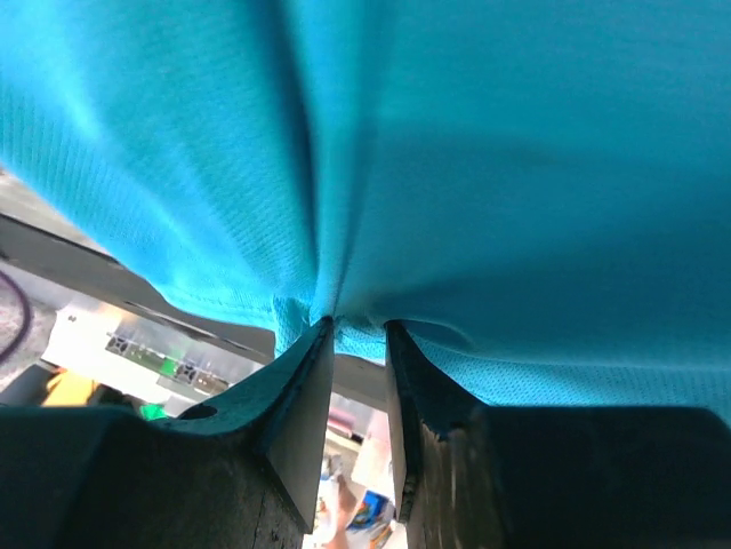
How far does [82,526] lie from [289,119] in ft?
0.258

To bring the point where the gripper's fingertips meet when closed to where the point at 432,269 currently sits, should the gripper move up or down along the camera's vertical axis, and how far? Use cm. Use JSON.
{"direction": "up", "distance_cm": 1.9}

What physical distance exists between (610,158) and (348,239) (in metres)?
0.062

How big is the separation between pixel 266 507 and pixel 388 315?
8.3 cm

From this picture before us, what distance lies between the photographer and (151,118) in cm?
9.9

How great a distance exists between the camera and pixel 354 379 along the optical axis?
0.257 metres

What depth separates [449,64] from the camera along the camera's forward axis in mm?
76

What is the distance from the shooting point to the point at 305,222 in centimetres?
11.7

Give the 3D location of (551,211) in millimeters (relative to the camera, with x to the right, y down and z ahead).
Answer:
(39, -13, 98)

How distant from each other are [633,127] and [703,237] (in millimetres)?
31

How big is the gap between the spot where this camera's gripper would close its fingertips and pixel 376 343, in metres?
0.015

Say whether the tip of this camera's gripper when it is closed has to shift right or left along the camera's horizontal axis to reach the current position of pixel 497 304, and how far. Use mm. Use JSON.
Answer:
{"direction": "right", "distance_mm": 39}

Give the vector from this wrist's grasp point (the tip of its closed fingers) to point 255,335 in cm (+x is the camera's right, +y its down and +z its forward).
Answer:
(-6.3, 1.8, 10.8)

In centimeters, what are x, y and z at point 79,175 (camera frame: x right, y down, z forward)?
(-8.1, -2.6, 12.2)

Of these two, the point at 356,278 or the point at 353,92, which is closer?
the point at 353,92

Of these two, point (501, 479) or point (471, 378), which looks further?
point (471, 378)

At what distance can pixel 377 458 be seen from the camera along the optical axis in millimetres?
581

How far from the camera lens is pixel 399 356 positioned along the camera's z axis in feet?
0.356

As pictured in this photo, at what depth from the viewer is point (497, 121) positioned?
85 mm

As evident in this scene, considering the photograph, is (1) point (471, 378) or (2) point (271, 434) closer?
(2) point (271, 434)

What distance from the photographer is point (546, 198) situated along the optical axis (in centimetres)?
9.6

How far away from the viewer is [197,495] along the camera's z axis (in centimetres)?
5.0

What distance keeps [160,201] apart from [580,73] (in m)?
0.110

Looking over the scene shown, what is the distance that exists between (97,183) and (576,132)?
0.122m

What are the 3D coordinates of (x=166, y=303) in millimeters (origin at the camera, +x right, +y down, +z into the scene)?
(-123, 18, 263)

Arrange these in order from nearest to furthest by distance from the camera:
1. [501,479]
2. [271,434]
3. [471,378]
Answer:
[501,479] < [271,434] < [471,378]

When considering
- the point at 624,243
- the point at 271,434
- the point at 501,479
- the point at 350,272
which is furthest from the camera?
the point at 350,272
